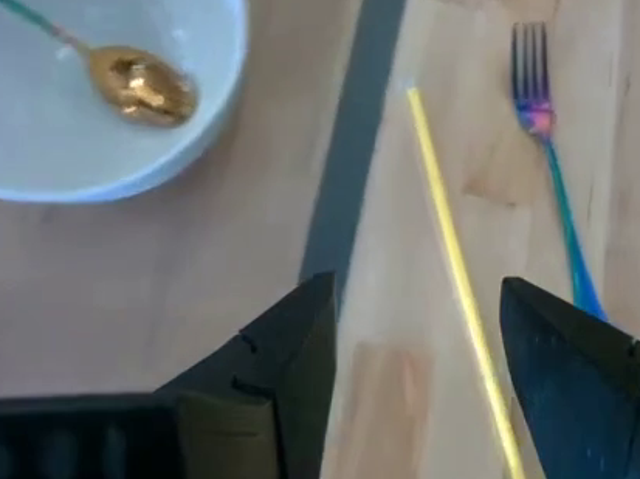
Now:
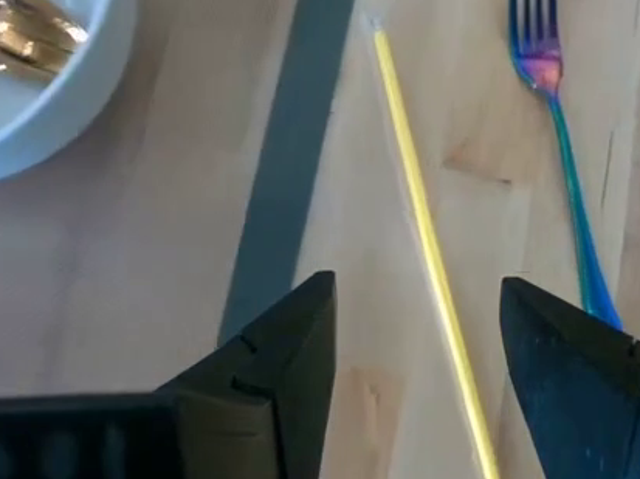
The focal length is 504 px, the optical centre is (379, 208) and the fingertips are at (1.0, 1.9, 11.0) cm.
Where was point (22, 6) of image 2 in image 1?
[154, 70]
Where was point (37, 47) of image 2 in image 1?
[166, 99]
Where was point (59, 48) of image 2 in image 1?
[181, 101]
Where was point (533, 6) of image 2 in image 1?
[530, 73]
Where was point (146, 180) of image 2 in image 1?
[231, 205]
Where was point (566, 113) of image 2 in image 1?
[557, 153]
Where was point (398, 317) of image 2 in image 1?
[429, 309]
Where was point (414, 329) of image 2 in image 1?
[442, 319]
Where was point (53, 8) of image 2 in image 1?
[174, 73]
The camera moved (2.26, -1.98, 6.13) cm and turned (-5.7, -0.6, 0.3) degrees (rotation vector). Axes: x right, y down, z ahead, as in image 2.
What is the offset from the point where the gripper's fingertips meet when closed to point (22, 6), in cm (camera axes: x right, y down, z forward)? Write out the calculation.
Same point in image 1: (154, 70)
Lens distortion: small
Without the rotation = (154, 70) rotated by (5.7, 0.6, -0.3) degrees = (152, 16)
Shift in x = 152 - 22 = 130 px
Pixels from centre = 152 - 379 = -227 px
Depth = (focal length * move right - pixels from centre * move ahead) / shift = (504 * 2.26 - (-227) * 6.13) / 130 = (1139.04 - (-1391.51)) / 130 = 2530.55 / 130 = 19.5 cm
Right of the camera ≈ -14.0 cm
Down from the camera ≈ -7.9 cm
From the fingertips = (right, down, depth) - fingertips = (-14.0, -7.9, 19.5) - (1.0, 1.9, 11.0) = (-15.0, -9.8, 8.5) cm
If I closed now, would that point be between the fingertips? no
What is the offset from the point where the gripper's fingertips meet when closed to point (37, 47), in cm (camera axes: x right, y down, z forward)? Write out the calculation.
Same point in image 1: (166, 99)
Lens distortion: small
Without the rotation = (166, 99) rotated by (5.7, 0.6, -0.3) degrees = (166, 47)
Shift in x = 166 - 37 = 129 px
Pixels from centre = 166 - 379 = -213 px
Depth = (focal length * move right - pixels from centre * move ahead) / shift = (504 * 2.26 - (-213) * 6.13) / 129 = (1139.04 - (-1305.69)) / 129 = 2444.73 / 129 = 19.0 cm
Right of the camera ≈ -13.1 cm
Down from the camera ≈ -6.2 cm
From the fingertips = (right, down, depth) - fingertips = (-13.1, -6.2, 19.0) - (1.0, 1.9, 11.0) = (-14.1, -8.1, 8.0) cm
If I closed now, would that point be between the fingertips? no
